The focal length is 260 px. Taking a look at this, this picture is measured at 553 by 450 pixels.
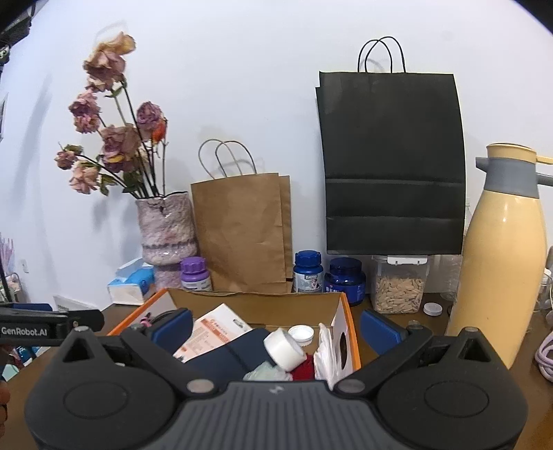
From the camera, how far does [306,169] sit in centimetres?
52.8

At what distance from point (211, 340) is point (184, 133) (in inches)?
19.32

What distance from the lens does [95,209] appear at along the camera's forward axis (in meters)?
0.697

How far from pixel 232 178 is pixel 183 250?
0.191 m

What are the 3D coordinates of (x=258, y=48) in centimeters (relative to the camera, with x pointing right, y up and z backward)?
(-4.4, 46.5, -46.0)

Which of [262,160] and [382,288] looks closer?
[382,288]

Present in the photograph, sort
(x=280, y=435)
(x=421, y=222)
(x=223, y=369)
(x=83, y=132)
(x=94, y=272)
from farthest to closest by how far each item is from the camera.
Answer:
(x=94, y=272) → (x=83, y=132) → (x=421, y=222) → (x=223, y=369) → (x=280, y=435)

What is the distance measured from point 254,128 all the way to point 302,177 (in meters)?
0.154

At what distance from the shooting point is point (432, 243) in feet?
1.286

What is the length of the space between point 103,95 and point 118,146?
44.4 centimetres

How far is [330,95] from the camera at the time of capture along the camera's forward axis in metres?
0.383

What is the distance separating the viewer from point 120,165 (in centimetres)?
40.7

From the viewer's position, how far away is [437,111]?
328 millimetres

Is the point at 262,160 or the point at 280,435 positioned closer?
the point at 280,435

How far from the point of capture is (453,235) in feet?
1.236

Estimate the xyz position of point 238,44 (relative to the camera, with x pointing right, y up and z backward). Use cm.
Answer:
(-9.3, 49.1, -46.3)

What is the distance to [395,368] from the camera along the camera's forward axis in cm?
6.2

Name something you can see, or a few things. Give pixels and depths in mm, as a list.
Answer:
- white cylinder (283,348): 273 mm
